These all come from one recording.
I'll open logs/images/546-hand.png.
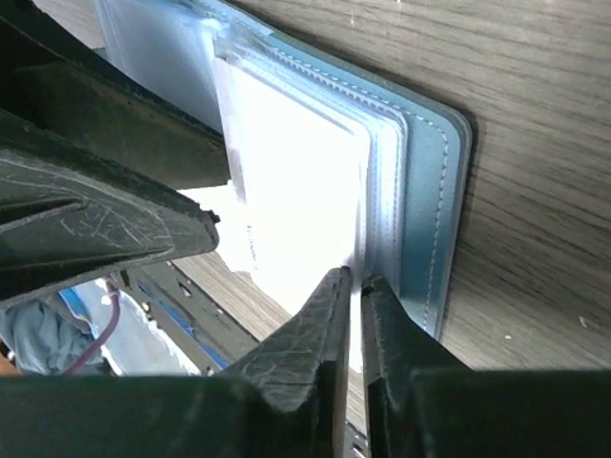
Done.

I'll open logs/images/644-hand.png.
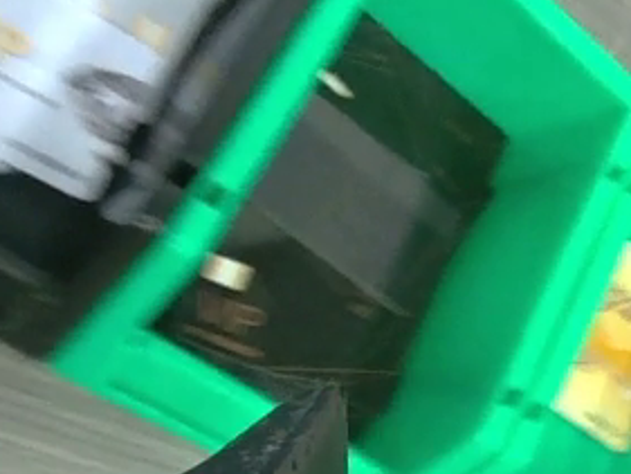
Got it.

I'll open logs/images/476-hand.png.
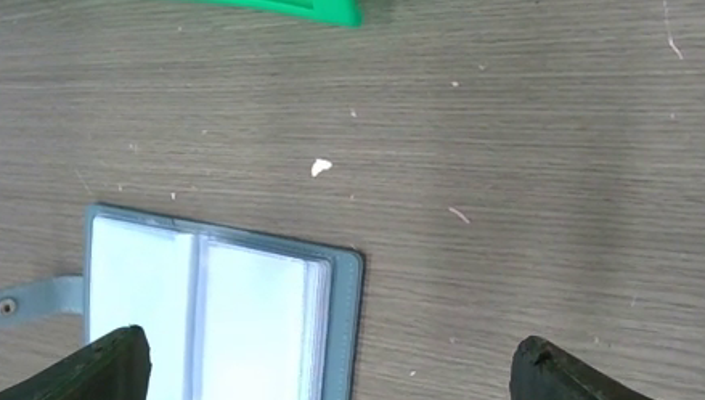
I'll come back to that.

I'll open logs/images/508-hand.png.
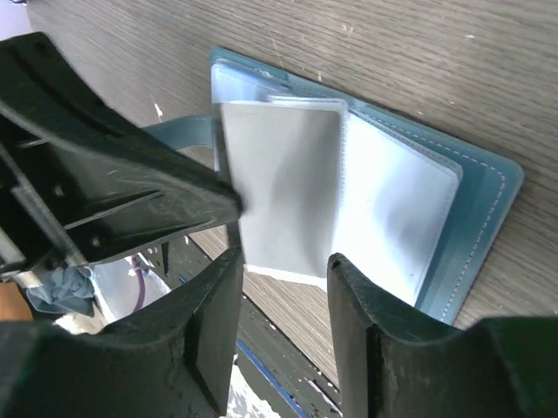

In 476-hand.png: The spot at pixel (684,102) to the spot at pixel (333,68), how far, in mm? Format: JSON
{"estimate_mm": 135}
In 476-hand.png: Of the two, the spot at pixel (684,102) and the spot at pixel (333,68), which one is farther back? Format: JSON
{"estimate": "spot at pixel (333,68)"}
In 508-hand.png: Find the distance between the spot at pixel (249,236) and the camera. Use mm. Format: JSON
{"estimate_mm": 184}
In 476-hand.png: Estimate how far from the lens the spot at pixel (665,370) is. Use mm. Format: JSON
{"estimate_mm": 246}
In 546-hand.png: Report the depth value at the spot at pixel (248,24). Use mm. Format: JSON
{"estimate_mm": 142}
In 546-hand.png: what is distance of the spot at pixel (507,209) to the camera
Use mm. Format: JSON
{"estimate_mm": 105}
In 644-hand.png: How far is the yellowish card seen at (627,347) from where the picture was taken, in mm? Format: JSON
{"estimate_mm": 405}
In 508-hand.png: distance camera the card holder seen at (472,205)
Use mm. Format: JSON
{"estimate_mm": 120}
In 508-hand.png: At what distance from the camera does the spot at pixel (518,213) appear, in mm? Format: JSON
{"estimate_mm": 113}
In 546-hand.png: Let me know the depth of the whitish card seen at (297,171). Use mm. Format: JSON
{"estimate_mm": 147}
